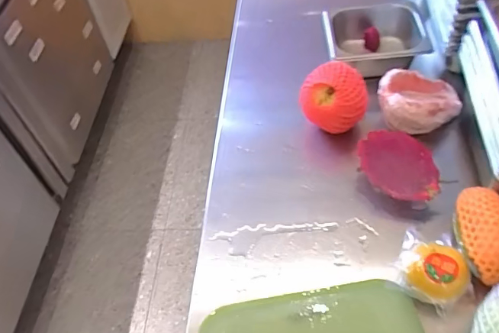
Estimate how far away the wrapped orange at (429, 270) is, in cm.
54.8
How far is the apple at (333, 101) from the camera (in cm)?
70.8
